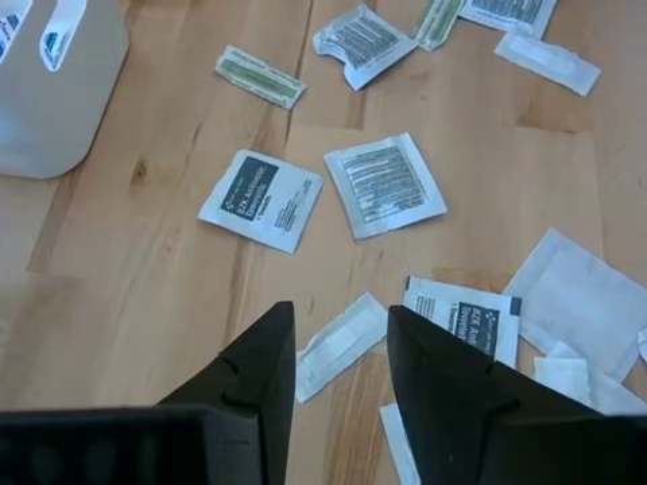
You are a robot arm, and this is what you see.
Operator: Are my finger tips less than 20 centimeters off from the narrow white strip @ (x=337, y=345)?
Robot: yes
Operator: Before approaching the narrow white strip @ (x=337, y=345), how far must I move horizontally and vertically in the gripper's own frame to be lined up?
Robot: 0.5 centimeters to the right, 6.3 centimeters down
